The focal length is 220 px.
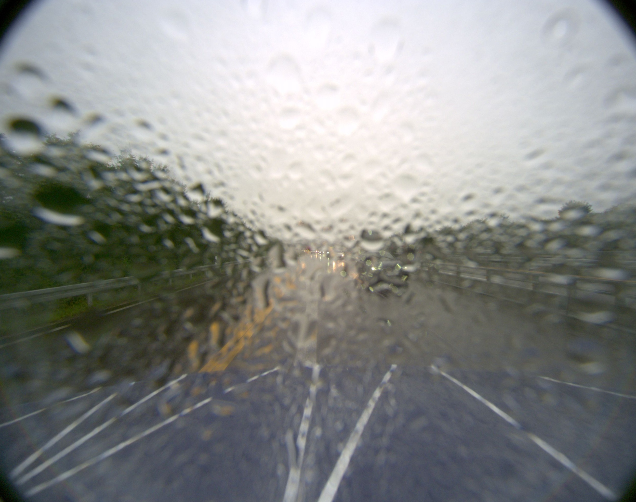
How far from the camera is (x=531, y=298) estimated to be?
5.49 metres

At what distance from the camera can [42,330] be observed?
5275 mm

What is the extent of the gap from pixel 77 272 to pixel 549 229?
2178 inches

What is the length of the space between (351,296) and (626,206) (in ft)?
144

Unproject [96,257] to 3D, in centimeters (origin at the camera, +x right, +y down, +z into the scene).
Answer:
(-1016, 20, 1017)

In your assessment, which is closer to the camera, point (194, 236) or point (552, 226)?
point (194, 236)

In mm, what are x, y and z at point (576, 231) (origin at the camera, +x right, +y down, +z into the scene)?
(38276, -3300, 33260)

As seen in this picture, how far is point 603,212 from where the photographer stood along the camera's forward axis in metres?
31.3

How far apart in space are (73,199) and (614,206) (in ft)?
180

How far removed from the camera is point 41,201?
358 inches

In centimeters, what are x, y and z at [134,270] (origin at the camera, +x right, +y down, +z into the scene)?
(-1021, 94, 1237)

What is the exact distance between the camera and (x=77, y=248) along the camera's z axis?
9.53m

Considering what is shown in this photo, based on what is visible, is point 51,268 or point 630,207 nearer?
point 51,268

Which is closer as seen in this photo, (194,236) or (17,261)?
(17,261)

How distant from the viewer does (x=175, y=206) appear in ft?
54.9

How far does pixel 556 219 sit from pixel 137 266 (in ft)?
201

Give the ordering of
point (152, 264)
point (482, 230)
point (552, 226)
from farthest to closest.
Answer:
1. point (482, 230)
2. point (552, 226)
3. point (152, 264)

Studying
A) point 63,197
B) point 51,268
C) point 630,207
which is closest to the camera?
point 51,268

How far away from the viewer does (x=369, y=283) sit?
10.5 m

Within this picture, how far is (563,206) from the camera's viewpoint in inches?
1401

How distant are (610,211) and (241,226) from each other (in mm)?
51819

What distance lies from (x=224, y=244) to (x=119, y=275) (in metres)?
16.4

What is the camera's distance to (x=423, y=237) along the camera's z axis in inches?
3072
